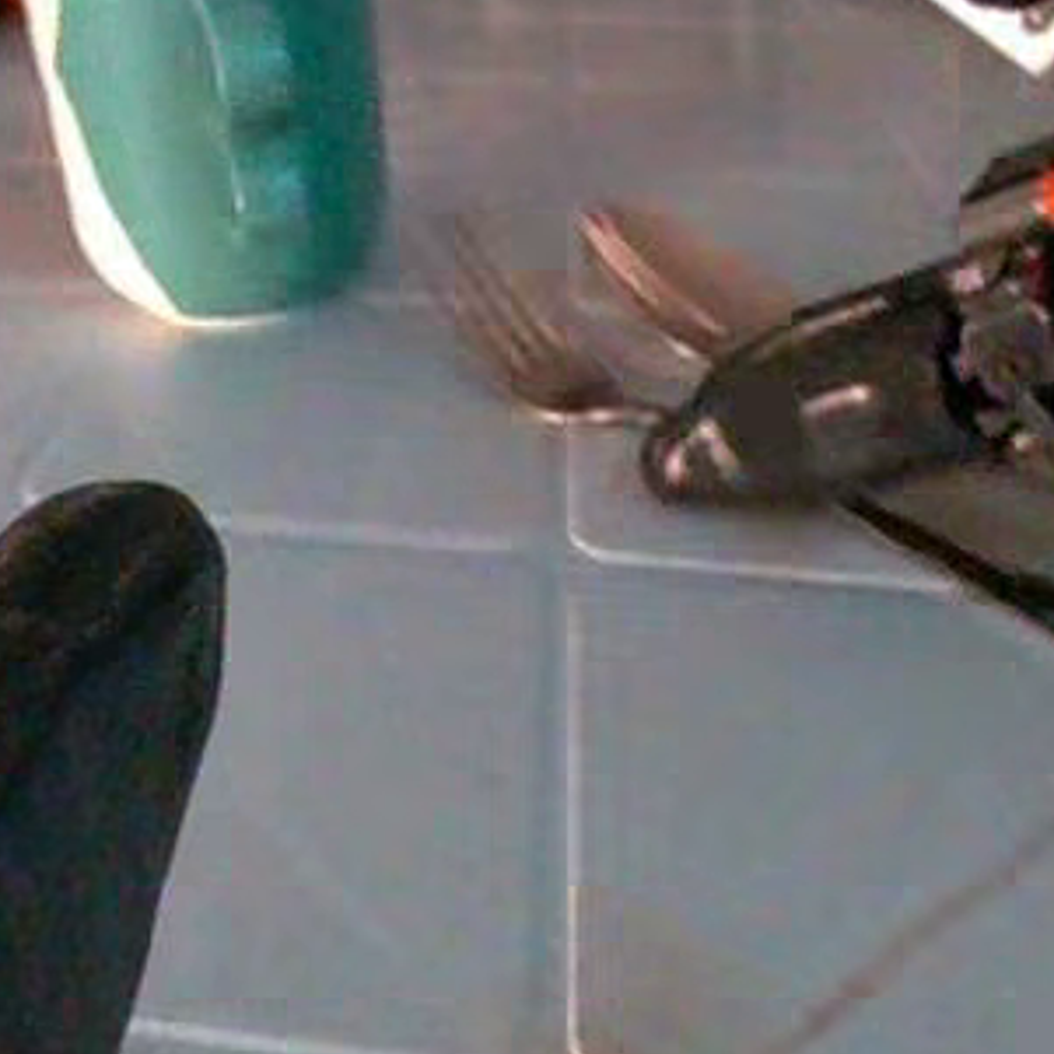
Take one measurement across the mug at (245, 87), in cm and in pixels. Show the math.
Actual size: about 7.2 cm
Edge pixels: (46, 101), (374, 79)
Apparent size = sqrt((374 - 46)^2 + (101 - 79)^2) = 329 px
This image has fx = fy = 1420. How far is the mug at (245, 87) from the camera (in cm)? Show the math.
Depth = focal length * actual size / apparent size = 1420 * 7.2 / 329 = 31.1 cm
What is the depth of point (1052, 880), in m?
0.184
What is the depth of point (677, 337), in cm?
31.1
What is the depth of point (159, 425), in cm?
29.7
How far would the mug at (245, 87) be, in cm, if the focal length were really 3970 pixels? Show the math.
Depth = focal length * actual size / apparent size = 3970 * 7.2 / 329 = 86.9 cm
